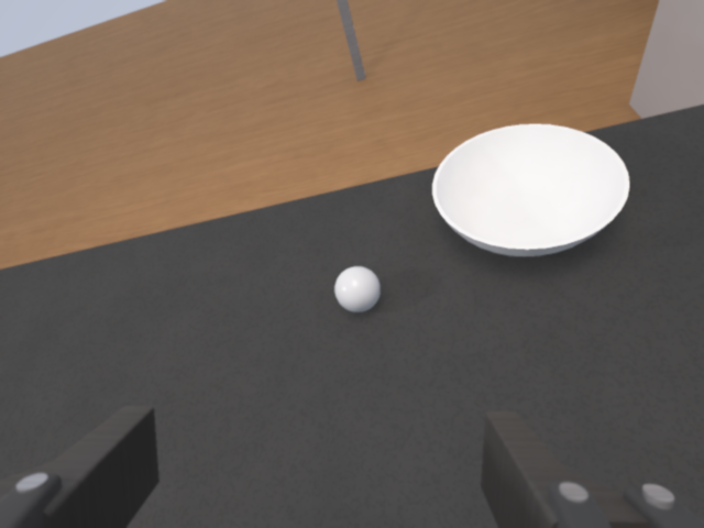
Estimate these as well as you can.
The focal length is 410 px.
closer one (the ball at (x=358, y=289), the point at (x=233, y=299))	The ball at (x=358, y=289).
closer one (the bowl at (x=530, y=189), the point at (x=194, y=163))	The bowl at (x=530, y=189).
closer one (the point at (x=72, y=425), the point at (x=111, y=162))	The point at (x=72, y=425).
closer one (the point at (x=594, y=43), the point at (x=410, y=175))	The point at (x=410, y=175).
true distance the ball at (x=358, y=289) to the point at (x=72, y=425)	0.313 m.
camera-to-point at (x=106, y=201) distance	2.015 m.
